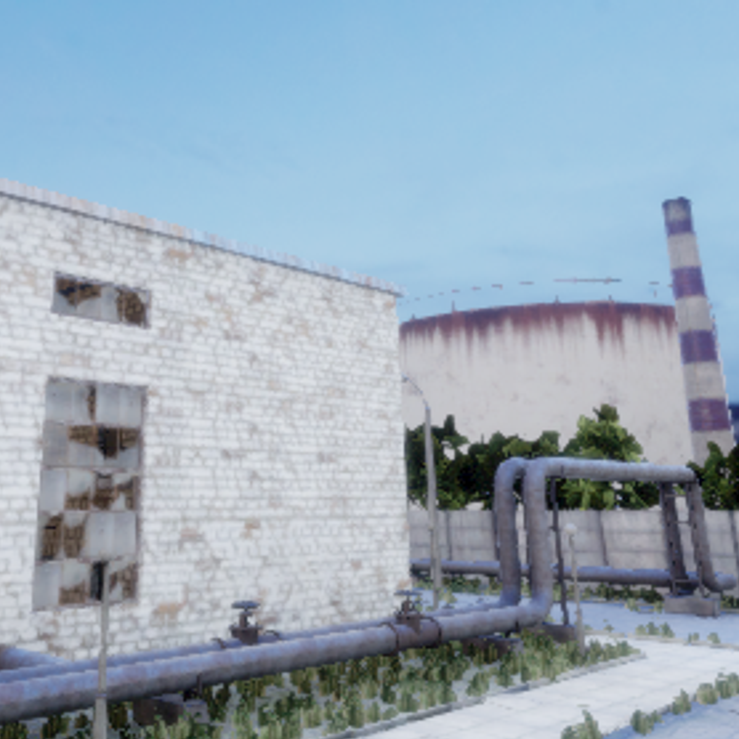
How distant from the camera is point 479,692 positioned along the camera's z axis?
20.1 metres

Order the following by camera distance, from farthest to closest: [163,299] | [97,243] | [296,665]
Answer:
[163,299] > [97,243] > [296,665]

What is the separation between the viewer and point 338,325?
90.3ft

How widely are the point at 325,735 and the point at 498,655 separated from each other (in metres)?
9.64

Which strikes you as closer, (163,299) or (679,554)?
(163,299)

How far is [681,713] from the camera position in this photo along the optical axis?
61.7ft

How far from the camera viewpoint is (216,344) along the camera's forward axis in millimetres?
23448

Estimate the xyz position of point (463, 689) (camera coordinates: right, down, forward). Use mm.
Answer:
(1915, 7020, 20834)

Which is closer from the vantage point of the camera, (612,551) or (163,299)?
(163,299)

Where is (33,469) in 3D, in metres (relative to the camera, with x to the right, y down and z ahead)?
(-7.66, 2.19, 18.87)

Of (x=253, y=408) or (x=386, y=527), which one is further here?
(x=386, y=527)

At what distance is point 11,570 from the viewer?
18311 mm

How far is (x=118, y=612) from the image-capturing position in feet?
66.5

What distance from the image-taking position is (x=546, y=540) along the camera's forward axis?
26.6 metres

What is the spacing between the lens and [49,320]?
19.5 metres

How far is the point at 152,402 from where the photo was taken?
21.6 meters

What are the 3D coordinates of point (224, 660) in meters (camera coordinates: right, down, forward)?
(-2.91, 5.45, 17.03)

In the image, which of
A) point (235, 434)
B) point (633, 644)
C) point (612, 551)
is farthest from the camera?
point (612, 551)

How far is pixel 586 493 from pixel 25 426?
3272cm

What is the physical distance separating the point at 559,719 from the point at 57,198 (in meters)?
15.6

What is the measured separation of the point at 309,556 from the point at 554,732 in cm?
966

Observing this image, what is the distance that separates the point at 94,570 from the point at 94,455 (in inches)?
121

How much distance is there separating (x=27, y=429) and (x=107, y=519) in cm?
537
